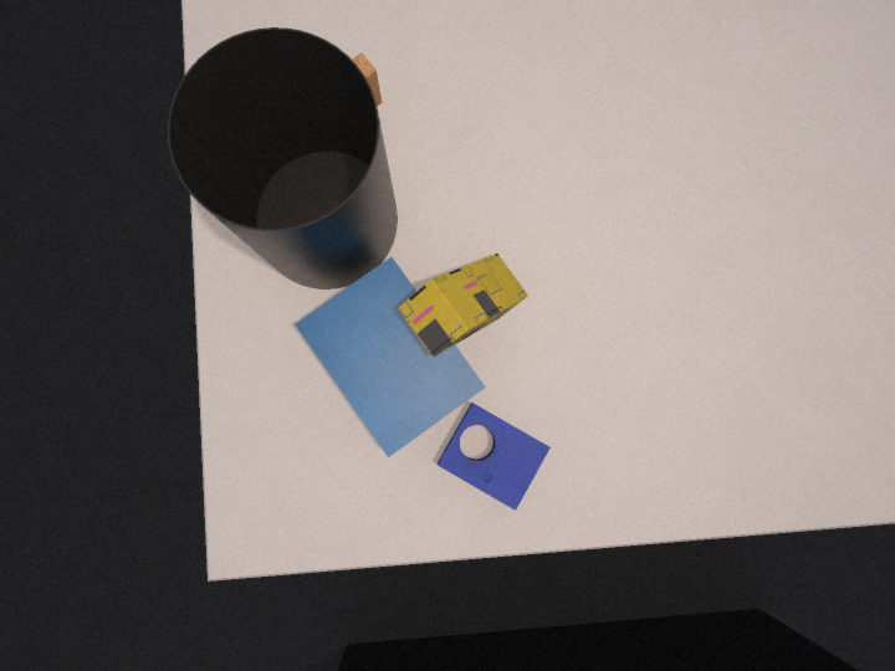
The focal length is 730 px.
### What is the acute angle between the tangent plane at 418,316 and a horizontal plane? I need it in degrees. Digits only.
36

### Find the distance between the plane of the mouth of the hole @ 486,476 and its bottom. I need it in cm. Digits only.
0.5

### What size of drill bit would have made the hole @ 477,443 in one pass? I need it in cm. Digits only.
2.9

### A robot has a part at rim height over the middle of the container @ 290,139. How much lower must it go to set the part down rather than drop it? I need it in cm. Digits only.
20.6

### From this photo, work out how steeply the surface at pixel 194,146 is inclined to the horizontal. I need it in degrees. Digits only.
90

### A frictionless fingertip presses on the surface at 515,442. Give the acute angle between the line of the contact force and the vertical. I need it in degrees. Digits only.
0

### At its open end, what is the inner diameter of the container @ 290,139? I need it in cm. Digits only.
12.2

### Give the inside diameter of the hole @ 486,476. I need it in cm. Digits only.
0.8

